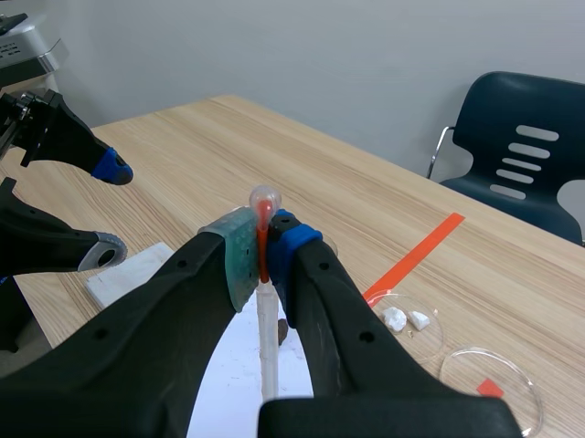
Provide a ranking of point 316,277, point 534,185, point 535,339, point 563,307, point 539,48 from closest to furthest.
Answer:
point 316,277 < point 535,339 < point 563,307 < point 539,48 < point 534,185

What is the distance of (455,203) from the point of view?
60.2 cm

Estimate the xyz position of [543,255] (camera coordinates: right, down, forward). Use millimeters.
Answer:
(350, 55, 504)

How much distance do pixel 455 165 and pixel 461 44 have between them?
38.9 centimetres

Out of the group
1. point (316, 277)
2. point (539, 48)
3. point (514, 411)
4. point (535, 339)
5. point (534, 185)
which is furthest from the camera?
point (534, 185)

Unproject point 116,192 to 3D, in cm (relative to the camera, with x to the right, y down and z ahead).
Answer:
(-29.4, -4.1, 57.4)

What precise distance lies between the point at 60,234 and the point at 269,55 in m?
1.04

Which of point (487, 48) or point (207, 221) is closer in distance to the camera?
point (207, 221)

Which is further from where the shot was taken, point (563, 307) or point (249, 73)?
point (249, 73)

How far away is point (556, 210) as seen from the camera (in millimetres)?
1067

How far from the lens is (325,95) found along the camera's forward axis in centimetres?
117.6

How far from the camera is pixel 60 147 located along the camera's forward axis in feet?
0.94

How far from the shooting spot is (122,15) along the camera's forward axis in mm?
1036

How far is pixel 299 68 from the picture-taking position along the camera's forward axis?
1128mm

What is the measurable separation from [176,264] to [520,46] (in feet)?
3.92

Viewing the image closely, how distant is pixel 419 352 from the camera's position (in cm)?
37.2

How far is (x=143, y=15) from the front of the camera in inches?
40.66

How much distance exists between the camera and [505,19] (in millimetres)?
946

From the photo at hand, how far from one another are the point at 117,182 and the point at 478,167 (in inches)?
43.35

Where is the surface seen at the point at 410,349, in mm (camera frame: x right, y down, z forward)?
(118, 140, 374)

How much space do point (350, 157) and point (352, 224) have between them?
216 mm

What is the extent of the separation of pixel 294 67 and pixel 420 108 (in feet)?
1.39

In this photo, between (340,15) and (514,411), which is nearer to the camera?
(514,411)
